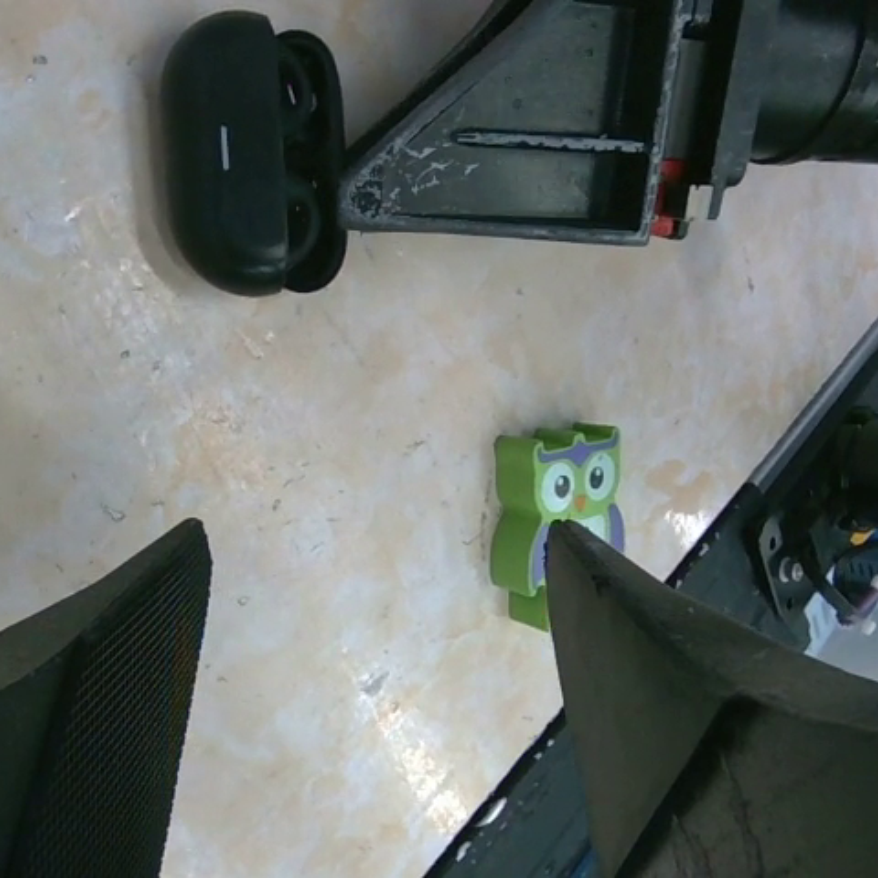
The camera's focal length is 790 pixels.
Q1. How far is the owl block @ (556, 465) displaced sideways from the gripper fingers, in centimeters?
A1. right 6.2

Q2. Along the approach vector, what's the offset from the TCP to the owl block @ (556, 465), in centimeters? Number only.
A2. 8.9

